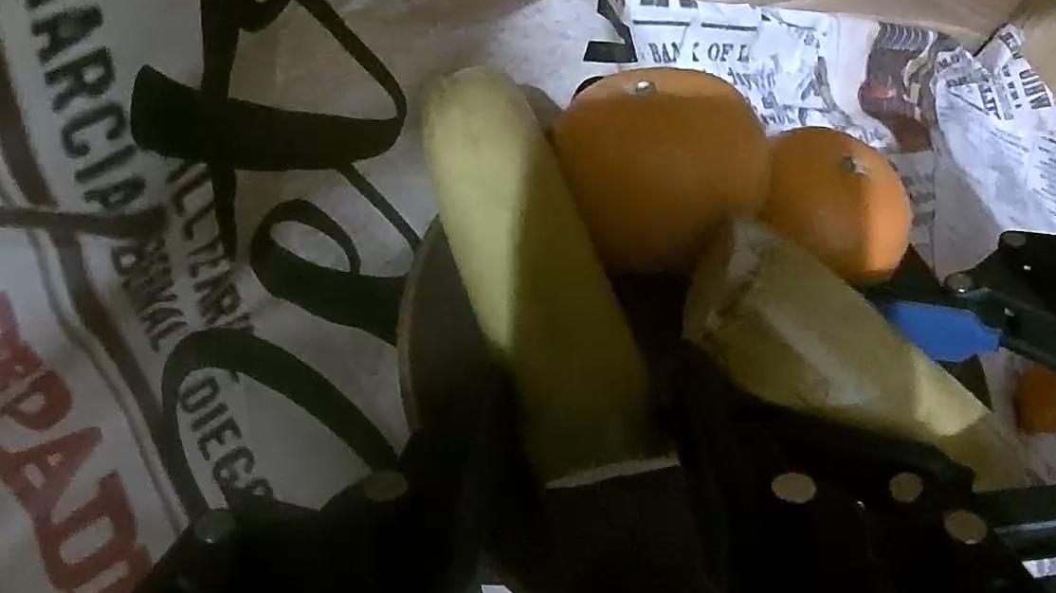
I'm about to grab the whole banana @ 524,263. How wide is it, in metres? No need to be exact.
Roughly 0.03 m.
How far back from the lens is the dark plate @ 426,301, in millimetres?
It's about 145 mm away.
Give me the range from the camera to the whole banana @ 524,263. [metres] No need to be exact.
About 0.13 m.
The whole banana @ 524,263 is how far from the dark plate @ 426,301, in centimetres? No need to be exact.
4 cm or so.
